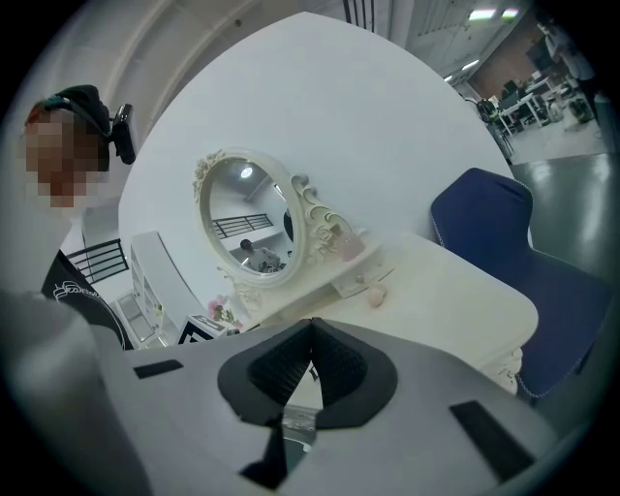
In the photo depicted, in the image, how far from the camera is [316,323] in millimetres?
101

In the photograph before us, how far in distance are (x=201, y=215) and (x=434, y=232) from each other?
1.027 meters

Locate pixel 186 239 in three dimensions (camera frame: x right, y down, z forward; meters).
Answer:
(-0.818, -0.056, 0.793)

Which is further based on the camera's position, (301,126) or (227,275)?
(227,275)

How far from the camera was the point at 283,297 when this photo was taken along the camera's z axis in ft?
2.045

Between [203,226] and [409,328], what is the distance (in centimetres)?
88.1

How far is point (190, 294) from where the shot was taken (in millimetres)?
922

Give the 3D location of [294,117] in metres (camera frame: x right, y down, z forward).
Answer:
(-0.060, -0.481, 0.434)

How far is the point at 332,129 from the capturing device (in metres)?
0.420

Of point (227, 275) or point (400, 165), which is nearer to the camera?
point (400, 165)

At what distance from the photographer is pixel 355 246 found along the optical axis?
1.270 feet

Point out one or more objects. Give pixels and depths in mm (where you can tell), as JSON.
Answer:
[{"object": "pale pink sponge", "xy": [379, 297], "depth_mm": 287}, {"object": "pink bottle", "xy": [349, 246], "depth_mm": 395}, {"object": "blue chair", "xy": [505, 232]}, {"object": "mirror", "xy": [251, 229]}]

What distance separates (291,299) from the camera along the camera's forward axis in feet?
1.611

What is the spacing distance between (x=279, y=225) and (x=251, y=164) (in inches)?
11.05

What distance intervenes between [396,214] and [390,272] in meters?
0.209

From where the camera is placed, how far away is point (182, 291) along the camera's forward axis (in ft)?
2.915

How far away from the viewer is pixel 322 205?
47.9 cm

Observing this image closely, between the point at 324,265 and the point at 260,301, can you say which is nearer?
the point at 324,265
